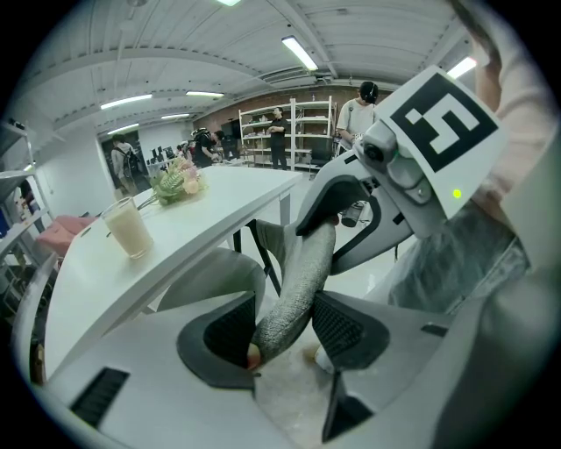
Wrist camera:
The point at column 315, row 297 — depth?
9.0 cm
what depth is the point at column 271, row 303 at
81.7 cm
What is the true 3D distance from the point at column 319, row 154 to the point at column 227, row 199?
323.8 cm
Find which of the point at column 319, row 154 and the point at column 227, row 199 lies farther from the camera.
the point at column 319, row 154
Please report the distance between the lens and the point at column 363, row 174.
11.1 cm
